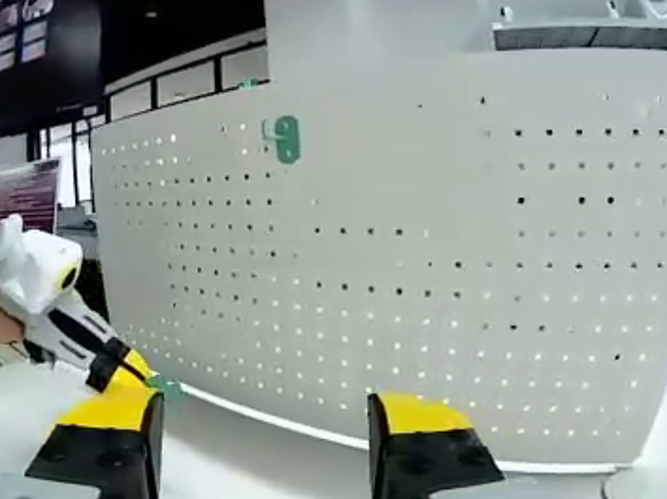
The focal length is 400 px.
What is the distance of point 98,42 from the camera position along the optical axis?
0.564m

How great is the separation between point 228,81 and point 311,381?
12.996 ft

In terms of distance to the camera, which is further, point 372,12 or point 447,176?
point 372,12

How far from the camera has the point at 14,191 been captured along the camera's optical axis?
2.332 feet

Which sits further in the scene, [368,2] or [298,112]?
[368,2]

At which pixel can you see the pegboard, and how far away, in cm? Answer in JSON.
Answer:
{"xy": [426, 255], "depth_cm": 32.9}

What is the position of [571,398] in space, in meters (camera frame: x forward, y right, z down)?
(0.294, 0.219, 0.135)

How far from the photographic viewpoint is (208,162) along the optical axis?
40.6cm

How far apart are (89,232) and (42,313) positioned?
2.755 m

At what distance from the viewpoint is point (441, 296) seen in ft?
1.086

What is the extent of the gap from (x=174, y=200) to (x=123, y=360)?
0.668 feet

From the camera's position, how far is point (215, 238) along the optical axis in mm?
421

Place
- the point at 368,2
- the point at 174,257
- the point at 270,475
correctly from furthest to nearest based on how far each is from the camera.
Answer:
the point at 368,2, the point at 174,257, the point at 270,475

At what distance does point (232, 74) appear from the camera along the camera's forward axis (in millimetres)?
3699

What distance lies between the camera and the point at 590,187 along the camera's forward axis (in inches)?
10.34

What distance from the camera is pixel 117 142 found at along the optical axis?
466mm

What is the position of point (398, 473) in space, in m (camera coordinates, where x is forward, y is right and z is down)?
(0.075, 0.016, 0.048)

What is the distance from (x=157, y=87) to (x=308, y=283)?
4.499 m
